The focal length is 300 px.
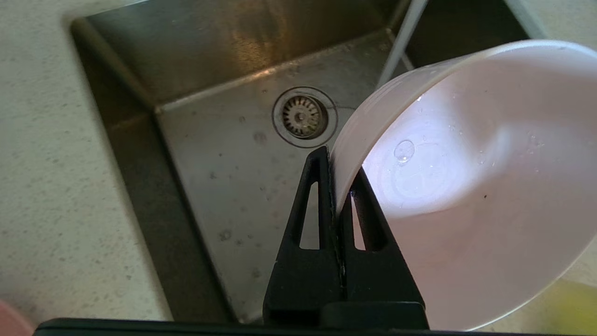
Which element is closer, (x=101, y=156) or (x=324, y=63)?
(x=101, y=156)

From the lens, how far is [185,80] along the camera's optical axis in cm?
43.0

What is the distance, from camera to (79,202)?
0.822ft

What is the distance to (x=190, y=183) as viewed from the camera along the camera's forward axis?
0.477m

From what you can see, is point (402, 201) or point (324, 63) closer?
point (402, 201)

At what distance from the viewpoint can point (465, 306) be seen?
144 millimetres

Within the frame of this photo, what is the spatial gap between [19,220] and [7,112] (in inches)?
3.88

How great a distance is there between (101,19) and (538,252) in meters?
0.403

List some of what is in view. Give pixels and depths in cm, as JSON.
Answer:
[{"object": "pale pink-white bowl", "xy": [467, 187], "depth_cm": 16.8}, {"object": "drain strainer", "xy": [303, 116], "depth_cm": 53.3}]

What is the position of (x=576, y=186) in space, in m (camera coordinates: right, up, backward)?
(0.126, -0.007, -0.140)

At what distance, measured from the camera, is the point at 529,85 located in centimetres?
12.9

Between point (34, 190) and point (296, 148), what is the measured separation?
1.147 ft

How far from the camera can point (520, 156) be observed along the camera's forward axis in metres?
0.152

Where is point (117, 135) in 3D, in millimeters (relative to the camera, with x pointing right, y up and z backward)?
(-187, 37, -309)

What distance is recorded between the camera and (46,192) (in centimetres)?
24.9

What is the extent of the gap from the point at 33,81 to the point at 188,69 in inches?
6.87

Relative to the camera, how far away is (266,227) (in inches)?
18.85

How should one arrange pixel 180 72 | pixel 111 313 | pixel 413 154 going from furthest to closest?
1. pixel 180 72
2. pixel 111 313
3. pixel 413 154
